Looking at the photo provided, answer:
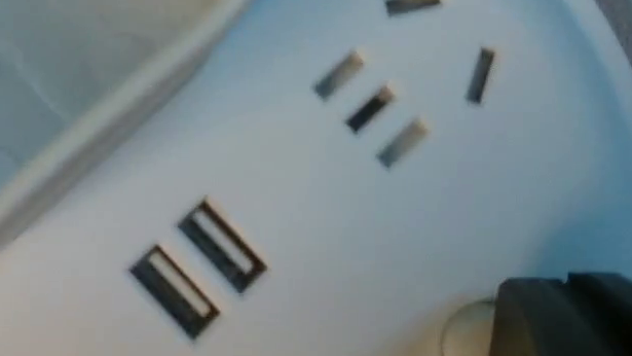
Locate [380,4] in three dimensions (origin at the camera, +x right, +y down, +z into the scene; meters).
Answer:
(0.009, -0.024, 0.130)

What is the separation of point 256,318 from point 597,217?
0.050 meters

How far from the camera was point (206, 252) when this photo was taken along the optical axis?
0.126 meters

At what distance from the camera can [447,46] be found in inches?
5.19

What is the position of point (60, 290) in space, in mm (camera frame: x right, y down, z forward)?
(-34, 15, 122)

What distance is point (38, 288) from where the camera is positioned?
0.400ft

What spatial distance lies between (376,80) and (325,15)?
1.2 centimetres

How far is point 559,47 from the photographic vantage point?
0.448 ft

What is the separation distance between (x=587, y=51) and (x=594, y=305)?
4.2cm

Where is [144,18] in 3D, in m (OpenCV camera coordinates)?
(-0.024, -0.023, 0.128)

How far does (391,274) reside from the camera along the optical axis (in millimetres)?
130

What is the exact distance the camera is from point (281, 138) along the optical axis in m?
0.127

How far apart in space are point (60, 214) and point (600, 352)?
2.67 inches

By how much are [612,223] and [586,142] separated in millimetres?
12

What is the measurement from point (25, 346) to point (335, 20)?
61 millimetres

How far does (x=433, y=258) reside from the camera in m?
0.131

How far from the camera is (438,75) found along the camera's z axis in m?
0.131

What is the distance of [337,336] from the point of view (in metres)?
0.129
